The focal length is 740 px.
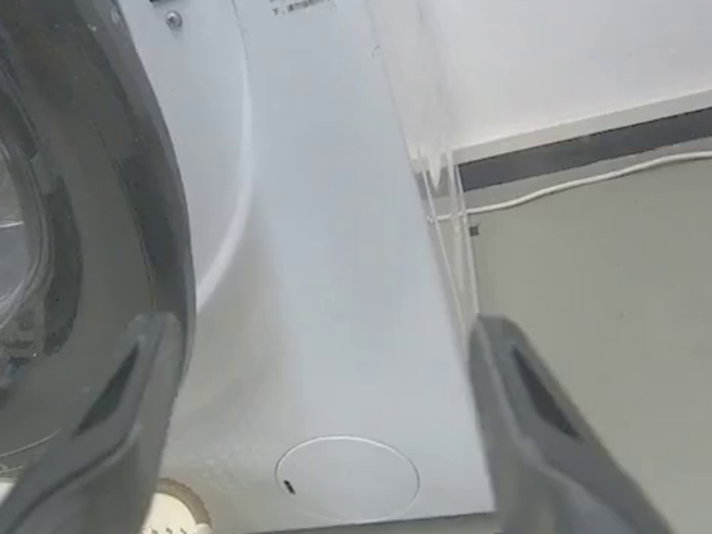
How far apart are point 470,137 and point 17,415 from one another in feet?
2.290

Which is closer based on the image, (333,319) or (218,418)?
(333,319)

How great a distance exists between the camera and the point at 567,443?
88mm

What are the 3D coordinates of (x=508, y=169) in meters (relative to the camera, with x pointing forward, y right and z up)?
(0.994, 0.199, 0.129)

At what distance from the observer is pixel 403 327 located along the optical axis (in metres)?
0.474

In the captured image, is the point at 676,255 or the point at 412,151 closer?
the point at 412,151

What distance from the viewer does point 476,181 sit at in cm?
100.6

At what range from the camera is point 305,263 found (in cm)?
44.7

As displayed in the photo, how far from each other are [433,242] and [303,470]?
0.769ft

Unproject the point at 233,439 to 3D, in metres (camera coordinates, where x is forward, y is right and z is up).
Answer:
(0.552, -0.095, -0.132)

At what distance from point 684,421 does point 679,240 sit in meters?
0.254

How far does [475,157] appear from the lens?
98.7 cm

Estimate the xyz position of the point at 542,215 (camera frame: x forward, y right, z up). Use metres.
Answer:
(0.940, 0.231, 0.064)

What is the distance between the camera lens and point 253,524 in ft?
2.031

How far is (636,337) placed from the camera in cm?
73.7

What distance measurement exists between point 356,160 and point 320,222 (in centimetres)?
4.6

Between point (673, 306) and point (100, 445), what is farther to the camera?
point (673, 306)

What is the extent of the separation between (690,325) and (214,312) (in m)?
0.490

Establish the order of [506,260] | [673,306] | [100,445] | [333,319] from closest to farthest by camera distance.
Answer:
[100,445] → [333,319] → [673,306] → [506,260]

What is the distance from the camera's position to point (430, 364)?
1.617 feet

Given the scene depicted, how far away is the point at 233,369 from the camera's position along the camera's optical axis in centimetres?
50.5

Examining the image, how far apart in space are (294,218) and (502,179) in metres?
0.624

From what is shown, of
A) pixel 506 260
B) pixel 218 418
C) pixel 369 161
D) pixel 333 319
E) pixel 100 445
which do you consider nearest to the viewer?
pixel 100 445
